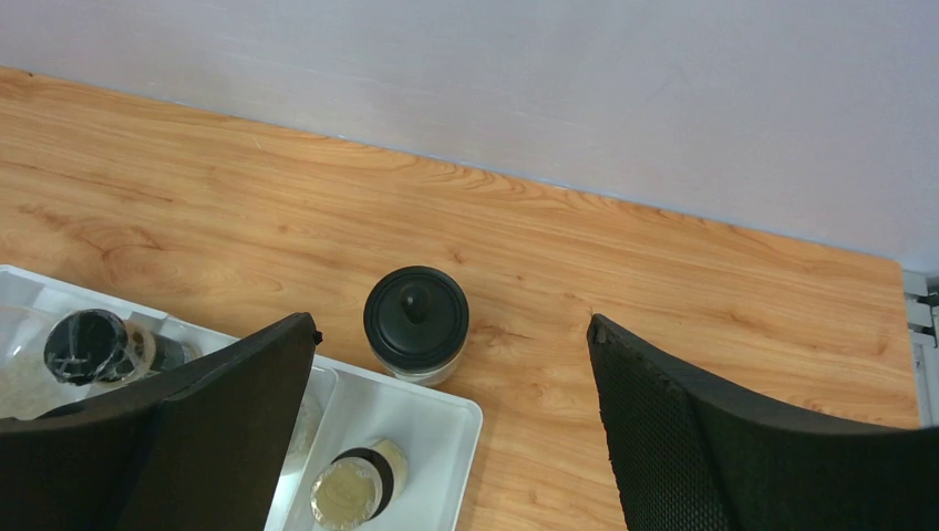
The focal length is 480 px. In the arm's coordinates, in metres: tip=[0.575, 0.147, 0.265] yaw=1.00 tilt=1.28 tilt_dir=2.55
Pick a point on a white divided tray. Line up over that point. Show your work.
White divided tray: pixel (377, 406)
Spot straight below the gripper: (438, 410)
Error right in the picture ≈ -0.047 m
Error up in the picture ≈ 0.002 m
Picture right, in the arm's axes = (cos(yaw), sin(yaw)) = (cos(1.00), sin(1.00)) = (0.540, 0.841)
Picture up, in the arm's axes = (-sin(yaw), cos(yaw)) = (-0.841, 0.540)
Move = error right × picture right + error up × picture up = -0.047 × (0.540, 0.841) + 0.002 × (-0.841, 0.540) = (-0.027, -0.038) m
Goal = tip + move = (0.575, 0.147) + (-0.027, -0.038) = (0.548, 0.109) m
Length of the move = √((-0.027)² + (-0.038)²) = 0.047 m
Lined up to begin with (within 0.02 m)? 0.047 ≥ 0.02, so no
